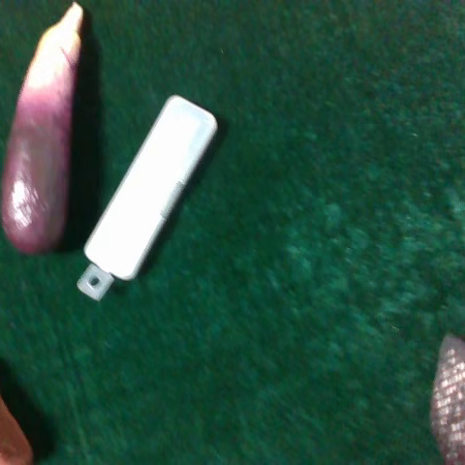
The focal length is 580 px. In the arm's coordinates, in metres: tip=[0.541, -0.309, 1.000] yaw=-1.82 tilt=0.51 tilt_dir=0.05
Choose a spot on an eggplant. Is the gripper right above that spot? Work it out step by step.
Eggplant: at (36, 165)
Spot straight below the gripper: (260, 321)
Error right in the image: about -0.141 m
Error up in the image: about 0.103 m
Image right, in the arm's axes = (cos(yaw), sin(yaw)) = (cos(-1.82), sin(-1.82)) = (-0.247, -0.969)
Image up, in the arm's axes = (-sin(yaw), cos(yaw)) = (0.969, -0.247)
Move = error right * image right + error up * image up = -0.141 * (-0.247, -0.969) + 0.103 * (0.969, -0.247) = (0.135, 0.111) m
Target = tip + move = (0.541, -0.309) + (0.135, 0.111) = (0.676, -0.198) m
Length of the move = sqrt(0.135^2 + 0.111^2) = 0.175 m
Lined up (within 0.02 m)? 0.175 >= 0.02, so no
